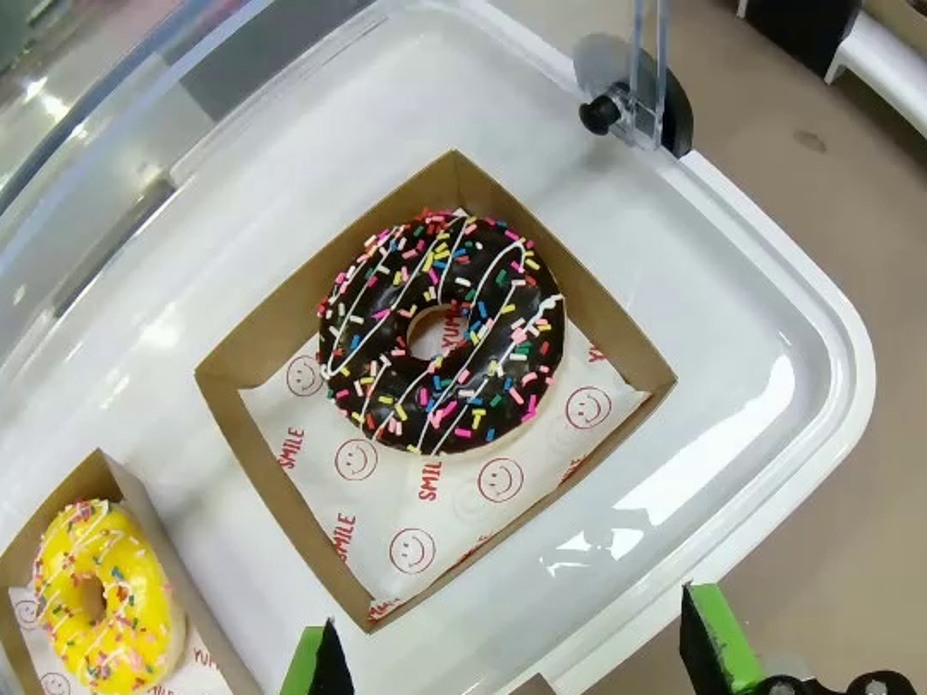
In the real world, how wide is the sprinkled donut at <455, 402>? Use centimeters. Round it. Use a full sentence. The sprinkled donut at <455, 402> measures 9 cm across.
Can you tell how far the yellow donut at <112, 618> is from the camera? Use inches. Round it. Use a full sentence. The distance from the camera to the yellow donut at <112, 618> is 9 in.
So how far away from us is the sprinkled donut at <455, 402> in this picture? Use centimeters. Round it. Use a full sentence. From the viewpoint of this photo, the sprinkled donut at <455, 402> is 21 cm away.
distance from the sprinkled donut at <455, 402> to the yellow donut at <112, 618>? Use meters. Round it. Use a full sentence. Measured point to point, the sprinkled donut at <455, 402> and the yellow donut at <112, 618> are 0.18 m apart.
